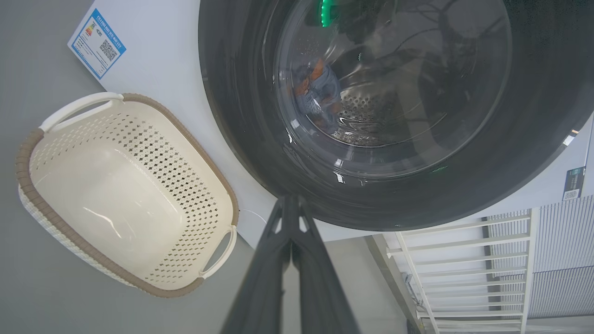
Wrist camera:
From where this photo was taken, how far away is the spot at pixel [106, 134]?
(A) 714 millimeters (B) 2903 millimeters (C) 354 millimeters (D) 1440 millimeters
=> C
What's the depth to the spot at pixel [435, 212]?
(A) 186 millimeters (B) 336 millimeters (C) 607 millimeters (D) 1097 millimeters
=> B
What's the camera depth reading for the spot at pixel [449, 35]?
(A) 60 millimeters (B) 267 millimeters (C) 127 millimeters (D) 562 millimeters
=> B
What distance is the spot at pixel [192, 178] from the camera at?
(A) 424 millimeters (B) 908 millimeters (C) 4158 millimeters (D) 1943 millimeters
=> A
Estimate the distance from the camera to the spot at pixel [441, 54].
(A) 284 millimeters (B) 512 millimeters
=> A
